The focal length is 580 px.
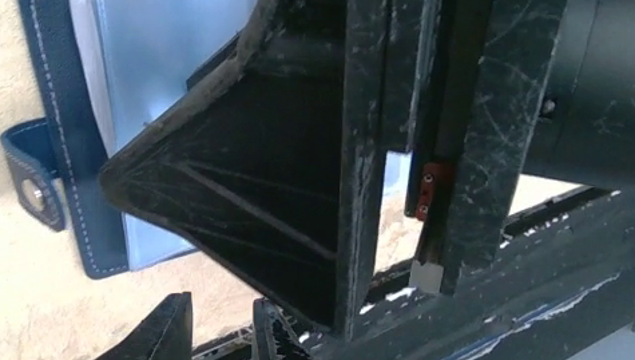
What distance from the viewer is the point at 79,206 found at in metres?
0.190

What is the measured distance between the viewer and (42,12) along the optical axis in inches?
6.52

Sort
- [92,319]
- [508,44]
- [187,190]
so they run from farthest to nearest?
1. [92,319]
2. [187,190]
3. [508,44]

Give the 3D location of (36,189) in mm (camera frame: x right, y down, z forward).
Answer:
(-78, 2, 152)

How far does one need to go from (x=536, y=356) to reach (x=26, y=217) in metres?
0.317

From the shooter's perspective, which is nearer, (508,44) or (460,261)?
(508,44)

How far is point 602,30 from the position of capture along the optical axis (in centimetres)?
9.6

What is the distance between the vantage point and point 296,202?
4.78 inches

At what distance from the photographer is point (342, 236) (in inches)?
4.20

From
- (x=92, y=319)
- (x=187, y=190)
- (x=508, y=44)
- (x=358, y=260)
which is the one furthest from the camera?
(x=92, y=319)

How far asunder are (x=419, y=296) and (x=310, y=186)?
0.200 meters

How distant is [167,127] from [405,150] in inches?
2.29

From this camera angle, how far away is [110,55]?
0.549 ft

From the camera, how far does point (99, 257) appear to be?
0.656 ft

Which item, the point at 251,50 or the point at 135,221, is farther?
the point at 135,221

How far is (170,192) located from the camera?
0.451 feet

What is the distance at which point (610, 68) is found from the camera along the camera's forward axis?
0.319ft

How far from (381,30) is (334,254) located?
5.3 centimetres

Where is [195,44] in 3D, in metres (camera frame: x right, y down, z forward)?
(-0.040, -0.044, 0.186)

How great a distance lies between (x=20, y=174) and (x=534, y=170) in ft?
0.437

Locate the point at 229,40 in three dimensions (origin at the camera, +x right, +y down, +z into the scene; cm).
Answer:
(-3.0, -4.7, 19.4)

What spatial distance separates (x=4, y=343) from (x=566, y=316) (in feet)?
1.064

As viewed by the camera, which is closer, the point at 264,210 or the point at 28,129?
the point at 264,210
